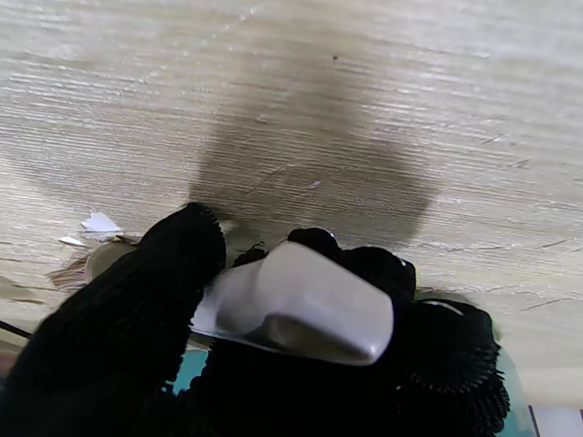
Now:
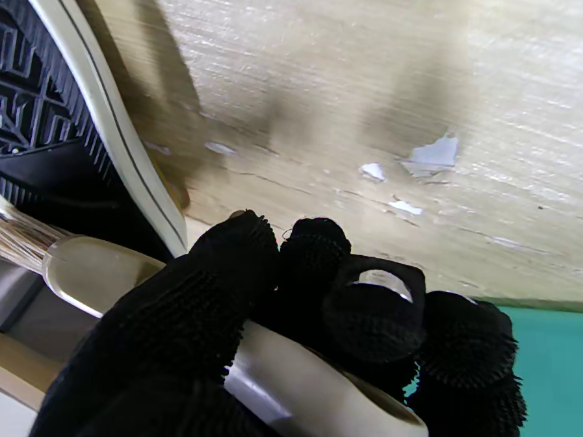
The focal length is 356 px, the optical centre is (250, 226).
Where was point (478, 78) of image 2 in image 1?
[62, 172]
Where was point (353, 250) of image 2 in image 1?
hidden
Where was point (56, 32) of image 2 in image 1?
out of view
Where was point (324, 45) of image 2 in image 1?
out of view
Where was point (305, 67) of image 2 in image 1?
out of view
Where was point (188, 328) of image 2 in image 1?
on the gripper
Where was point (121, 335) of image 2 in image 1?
on the gripper
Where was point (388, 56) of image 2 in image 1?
out of view
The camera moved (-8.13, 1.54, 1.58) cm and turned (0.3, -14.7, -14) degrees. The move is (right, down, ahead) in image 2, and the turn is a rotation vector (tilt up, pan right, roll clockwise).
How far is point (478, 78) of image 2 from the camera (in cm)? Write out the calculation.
Same point in image 1: (62, 172)
Lens distortion: small
Without the rotation = (62, 172) rotated by (-0.3, 14.7, 14) degrees = (182, 149)
Parallax in x = 182 - 478 = -296 px
Pixels from centre = 182 - 250 = -68 px
Depth = (focal length · move right - pixels from centre · move ahead) / parallax = (356 · (-8.13) - (-68) · 1.58) / (-296) = (-2894.28 - (-107.44)) / (-296) = -2786.84 / (-296) = 9.4 cm
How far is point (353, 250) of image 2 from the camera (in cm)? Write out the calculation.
Same point in image 1: hidden, so can't triangulate
Depth ≈ 19.6 cm
